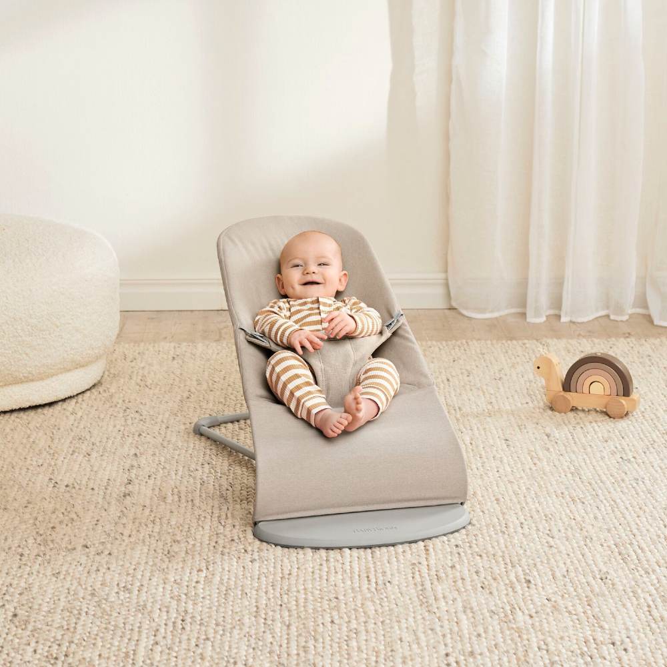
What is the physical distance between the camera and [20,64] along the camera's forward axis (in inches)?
117

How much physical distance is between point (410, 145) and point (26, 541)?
203 cm

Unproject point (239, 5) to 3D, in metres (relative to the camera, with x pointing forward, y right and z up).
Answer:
(2.94, -0.34, 1.18)

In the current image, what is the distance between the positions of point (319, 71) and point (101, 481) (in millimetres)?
1773

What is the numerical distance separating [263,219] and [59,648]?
3.95ft

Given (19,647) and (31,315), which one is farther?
(31,315)

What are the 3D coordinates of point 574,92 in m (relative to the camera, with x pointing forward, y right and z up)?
(2.88, 0.85, 0.85)

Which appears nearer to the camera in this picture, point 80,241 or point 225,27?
point 80,241

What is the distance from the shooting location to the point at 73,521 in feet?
5.77

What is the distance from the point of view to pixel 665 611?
145cm

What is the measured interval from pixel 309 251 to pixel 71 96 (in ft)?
4.80

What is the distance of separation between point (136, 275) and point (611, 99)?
1907 mm

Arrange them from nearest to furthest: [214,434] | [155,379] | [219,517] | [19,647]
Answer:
[19,647], [219,517], [214,434], [155,379]

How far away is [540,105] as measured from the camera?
288cm

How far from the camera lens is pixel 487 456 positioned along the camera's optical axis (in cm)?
205

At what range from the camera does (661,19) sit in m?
2.91

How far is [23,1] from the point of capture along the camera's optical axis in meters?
2.91

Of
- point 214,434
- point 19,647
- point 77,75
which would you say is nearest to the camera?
point 19,647

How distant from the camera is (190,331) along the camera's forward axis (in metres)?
3.04

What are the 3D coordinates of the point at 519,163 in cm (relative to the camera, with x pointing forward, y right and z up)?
(305, 69, 63)

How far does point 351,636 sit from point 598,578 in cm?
49

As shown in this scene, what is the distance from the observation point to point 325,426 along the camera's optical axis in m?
1.73
